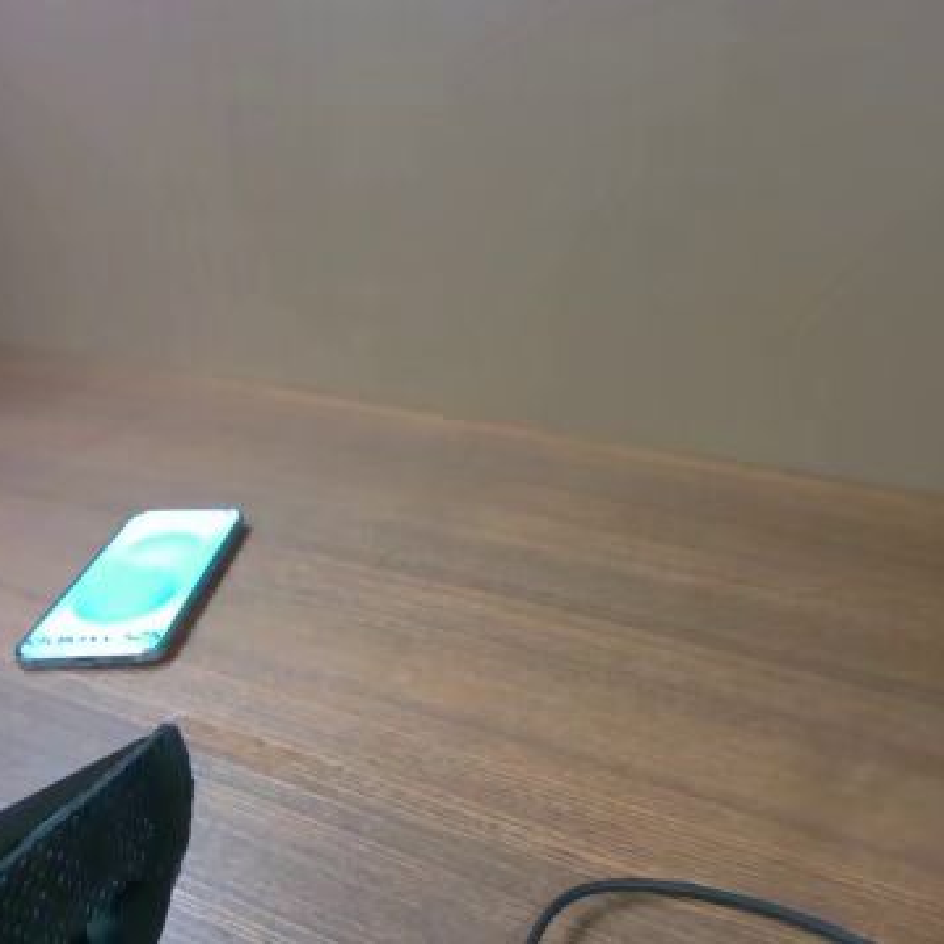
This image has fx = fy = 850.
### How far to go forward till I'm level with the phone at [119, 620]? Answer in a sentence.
The phone at [119, 620] lies ahead of the gripper tips, along the gripper axis, by 28.0 centimeters.

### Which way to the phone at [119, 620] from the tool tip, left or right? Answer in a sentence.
In this image, the phone at [119, 620] sits on the gripper's left.

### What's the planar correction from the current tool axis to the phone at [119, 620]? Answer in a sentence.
The in-plane displacement from the gripper axis to the phone at [119, 620] amounts to 24.4 centimeters left and 17.3 centimeters down.

